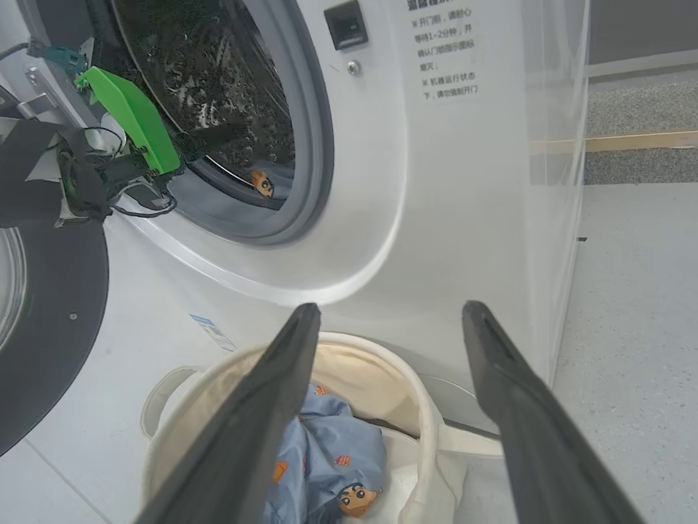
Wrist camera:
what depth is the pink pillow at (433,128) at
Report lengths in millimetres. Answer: not in the image
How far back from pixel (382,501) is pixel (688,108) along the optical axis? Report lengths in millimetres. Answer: 281 mm
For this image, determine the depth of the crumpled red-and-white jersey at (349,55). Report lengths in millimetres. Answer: crumpled red-and-white jersey not found
